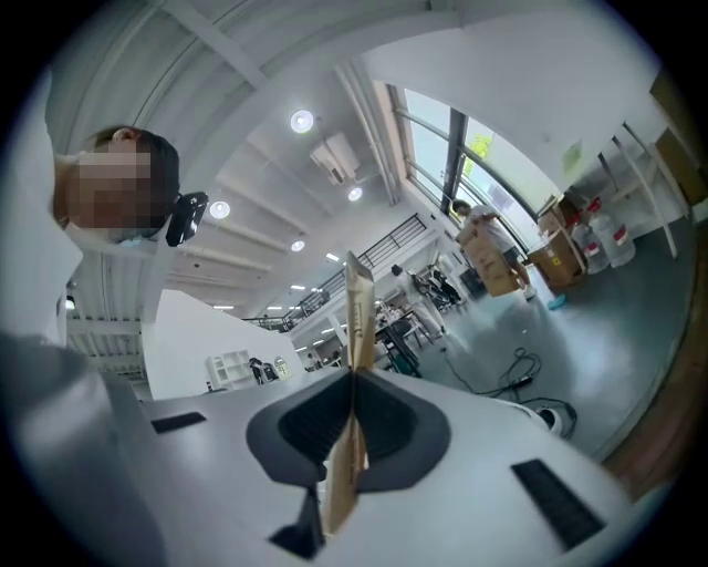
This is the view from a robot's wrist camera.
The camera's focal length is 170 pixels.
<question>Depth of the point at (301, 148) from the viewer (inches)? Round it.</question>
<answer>Around 156 in</answer>
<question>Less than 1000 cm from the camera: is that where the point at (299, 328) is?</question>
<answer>Yes</answer>
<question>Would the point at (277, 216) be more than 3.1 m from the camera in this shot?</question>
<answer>Yes</answer>
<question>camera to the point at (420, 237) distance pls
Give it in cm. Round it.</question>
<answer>Around 591 cm</answer>
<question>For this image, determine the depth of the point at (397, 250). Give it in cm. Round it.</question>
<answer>Around 619 cm</answer>
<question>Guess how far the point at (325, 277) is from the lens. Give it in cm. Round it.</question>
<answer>Around 945 cm</answer>
